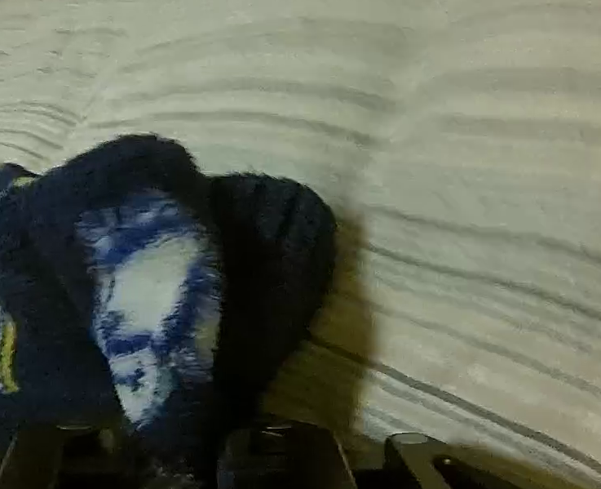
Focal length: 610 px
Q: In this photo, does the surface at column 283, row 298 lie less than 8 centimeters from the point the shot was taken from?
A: no
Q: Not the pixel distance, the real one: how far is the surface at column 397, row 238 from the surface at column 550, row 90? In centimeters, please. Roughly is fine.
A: 6 centimeters
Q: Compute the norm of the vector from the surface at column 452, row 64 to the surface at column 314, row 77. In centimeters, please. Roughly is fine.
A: 6 centimeters
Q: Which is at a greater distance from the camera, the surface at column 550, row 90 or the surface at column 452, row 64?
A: the surface at column 452, row 64
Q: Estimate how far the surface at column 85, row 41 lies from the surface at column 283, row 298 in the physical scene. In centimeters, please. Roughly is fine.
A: 43 centimeters
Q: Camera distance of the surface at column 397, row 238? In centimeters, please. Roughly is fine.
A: 17 centimeters
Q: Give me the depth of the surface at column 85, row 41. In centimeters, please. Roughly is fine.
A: 49 centimeters
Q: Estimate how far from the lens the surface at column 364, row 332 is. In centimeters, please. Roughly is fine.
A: 16 centimeters
